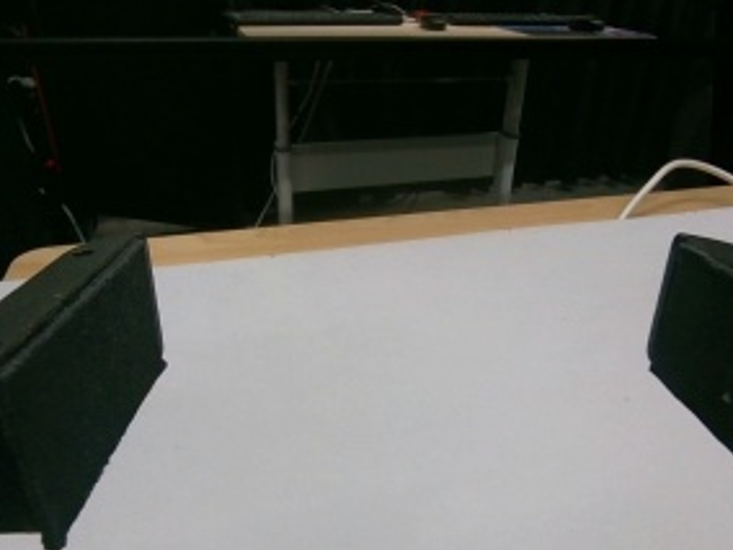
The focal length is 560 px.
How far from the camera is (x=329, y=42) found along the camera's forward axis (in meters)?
1.048

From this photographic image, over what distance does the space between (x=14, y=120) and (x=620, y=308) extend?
133.7 centimetres

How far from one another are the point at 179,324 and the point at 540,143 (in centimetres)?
231.4

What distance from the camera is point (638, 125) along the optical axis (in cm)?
241.6

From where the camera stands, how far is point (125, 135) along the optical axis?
188.7 cm

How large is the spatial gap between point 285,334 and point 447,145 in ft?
5.513

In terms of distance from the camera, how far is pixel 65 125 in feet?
6.052

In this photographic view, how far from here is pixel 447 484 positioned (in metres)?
0.238

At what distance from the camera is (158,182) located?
1970 millimetres

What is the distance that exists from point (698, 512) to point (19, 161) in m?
1.439

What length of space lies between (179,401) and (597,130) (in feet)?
8.167

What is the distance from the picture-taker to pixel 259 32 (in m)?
1.235

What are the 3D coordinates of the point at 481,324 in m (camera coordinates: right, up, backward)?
(0.072, -0.031, -0.352)

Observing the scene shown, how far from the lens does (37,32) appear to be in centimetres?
170.2

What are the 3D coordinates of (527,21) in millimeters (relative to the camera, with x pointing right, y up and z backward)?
(414, 648, -1442)

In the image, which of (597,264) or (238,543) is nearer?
(238,543)

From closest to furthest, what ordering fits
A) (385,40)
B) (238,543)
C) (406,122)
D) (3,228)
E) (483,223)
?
(238,543) < (483,223) < (385,40) < (3,228) < (406,122)

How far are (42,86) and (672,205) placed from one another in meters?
1.871

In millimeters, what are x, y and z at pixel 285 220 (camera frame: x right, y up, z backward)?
(-260, 173, -1804)

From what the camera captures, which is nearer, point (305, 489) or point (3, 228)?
point (305, 489)

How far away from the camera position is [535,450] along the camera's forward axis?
0.257 metres

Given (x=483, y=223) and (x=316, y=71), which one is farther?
(x=316, y=71)

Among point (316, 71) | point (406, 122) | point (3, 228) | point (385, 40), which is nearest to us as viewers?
point (385, 40)
